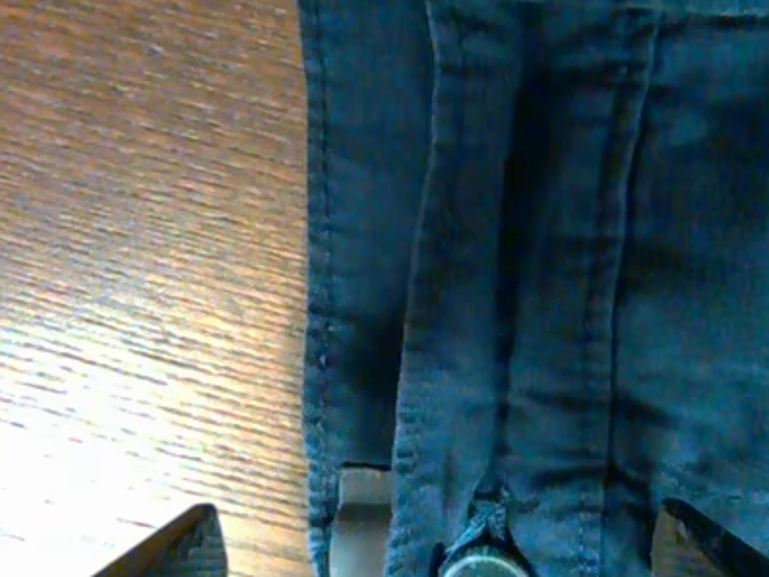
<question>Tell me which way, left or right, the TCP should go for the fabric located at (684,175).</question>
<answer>right</answer>
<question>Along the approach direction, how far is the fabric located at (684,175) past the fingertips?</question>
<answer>2.3 centimetres</answer>
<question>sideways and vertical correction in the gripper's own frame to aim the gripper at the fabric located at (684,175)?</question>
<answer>right by 3.7 centimetres, up by 4.9 centimetres</answer>
